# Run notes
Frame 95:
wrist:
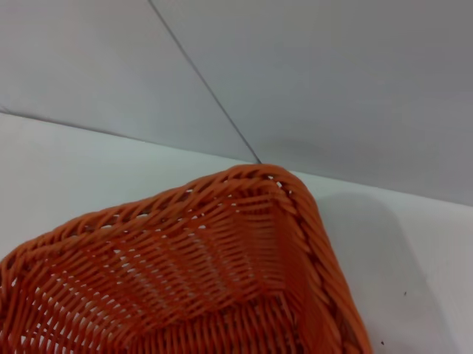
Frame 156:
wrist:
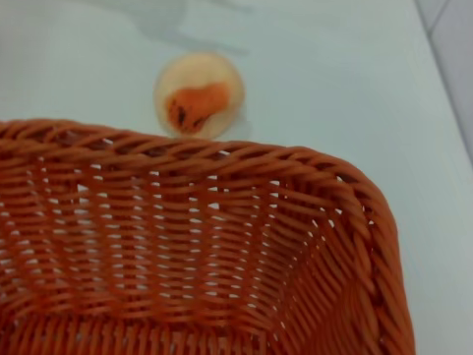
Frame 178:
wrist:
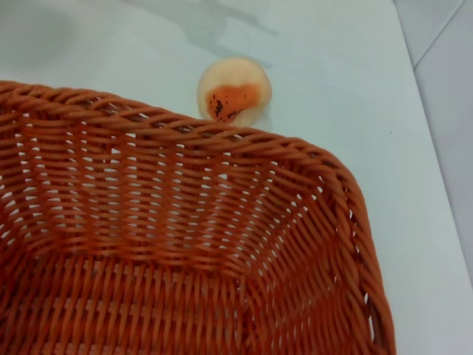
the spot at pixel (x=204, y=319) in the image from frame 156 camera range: 12.6 inches
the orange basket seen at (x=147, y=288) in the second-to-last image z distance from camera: 12.2 inches
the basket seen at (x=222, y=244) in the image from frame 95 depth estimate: 10.4 inches
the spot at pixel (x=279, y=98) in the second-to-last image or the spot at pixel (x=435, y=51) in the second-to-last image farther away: the spot at pixel (x=435, y=51) in the second-to-last image
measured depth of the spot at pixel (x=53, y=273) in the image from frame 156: 11.9 inches
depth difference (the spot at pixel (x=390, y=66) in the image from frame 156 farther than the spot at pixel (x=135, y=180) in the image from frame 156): 9.8 inches
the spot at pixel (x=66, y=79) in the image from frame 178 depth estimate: 14.5 inches
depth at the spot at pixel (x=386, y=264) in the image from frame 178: 13.4 inches
